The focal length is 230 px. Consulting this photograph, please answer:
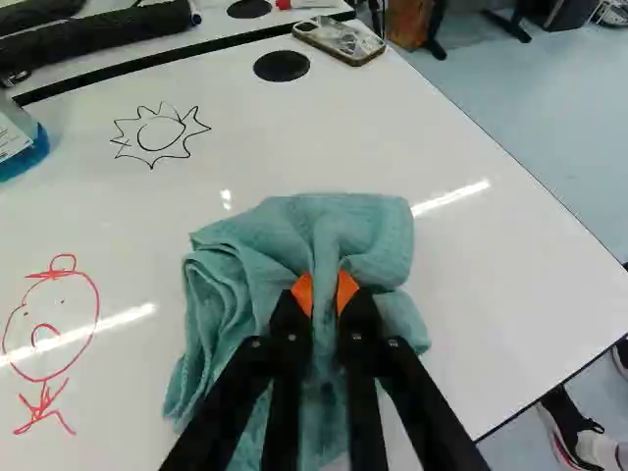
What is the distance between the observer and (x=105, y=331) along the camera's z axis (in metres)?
0.195

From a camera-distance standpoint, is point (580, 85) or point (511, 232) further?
point (580, 85)

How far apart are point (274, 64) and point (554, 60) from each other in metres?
2.782

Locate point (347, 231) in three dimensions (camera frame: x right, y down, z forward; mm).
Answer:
(18, -9, 163)

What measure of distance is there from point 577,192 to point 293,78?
172.2cm

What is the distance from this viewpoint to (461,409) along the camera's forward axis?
168mm

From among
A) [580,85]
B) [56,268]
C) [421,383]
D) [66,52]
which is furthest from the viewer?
[580,85]

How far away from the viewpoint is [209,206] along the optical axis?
0.252 m

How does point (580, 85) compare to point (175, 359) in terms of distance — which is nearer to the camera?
point (175, 359)

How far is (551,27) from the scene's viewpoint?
81.62 inches

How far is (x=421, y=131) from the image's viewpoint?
302mm

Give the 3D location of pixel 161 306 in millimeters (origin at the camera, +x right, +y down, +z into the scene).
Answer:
(-141, 55, 204)

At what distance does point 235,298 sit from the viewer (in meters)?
0.173

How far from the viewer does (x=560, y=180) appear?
1.302m

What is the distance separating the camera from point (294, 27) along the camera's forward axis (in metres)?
0.406

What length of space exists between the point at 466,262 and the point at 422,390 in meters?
0.160

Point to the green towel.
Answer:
(260, 236)

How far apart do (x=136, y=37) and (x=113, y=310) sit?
49.6 centimetres
